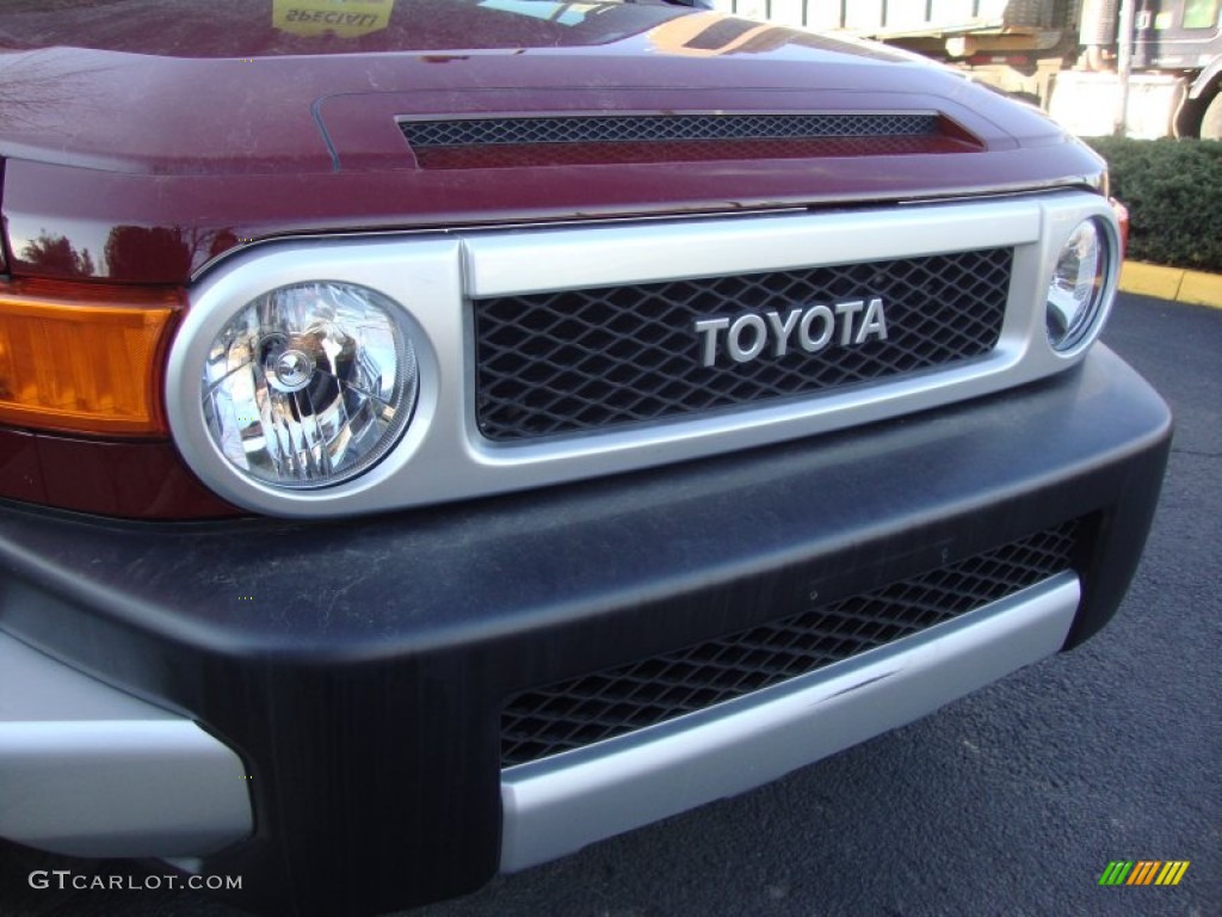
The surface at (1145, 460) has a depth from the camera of 2.10 m.
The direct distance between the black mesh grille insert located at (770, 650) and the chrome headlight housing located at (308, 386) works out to 0.59 m.
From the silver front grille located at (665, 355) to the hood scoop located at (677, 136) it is 0.26 m.
